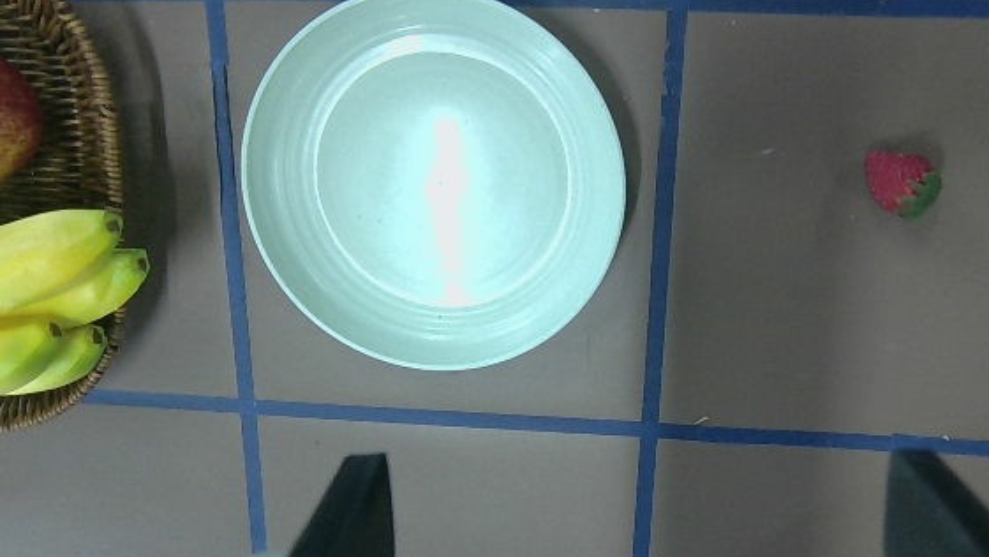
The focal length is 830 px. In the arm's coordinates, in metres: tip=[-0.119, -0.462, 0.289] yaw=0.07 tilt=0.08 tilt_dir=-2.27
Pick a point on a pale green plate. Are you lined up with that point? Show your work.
Pale green plate: at (436, 187)
Spot straight below the gripper: (640, 200)
Gap right in the image ≈ -0.109 m
Gap up in the image ≈ 0.009 m
Image right, in the arm's axes = (cos(yaw), sin(yaw)) = (cos(0.07), sin(0.07)) = (0.998, 0.070)
Image up, in the arm's axes = (-sin(yaw), cos(yaw)) = (-0.070, 0.998)
Move = gap right × image right + gap up × image up = -0.109 × (0.998, 0.070) + 0.009 × (-0.070, 0.998) = (-0.109, 0.001) m
New position = tip + move = (-0.119, -0.462) + (-0.109, 0.001) = (-0.228, -0.461) m
Distance to move = √((-0.109)² + 0.001²) = 0.109 m
Lined up (within 0.02 m)? 0.109 ≥ 0.02, so no
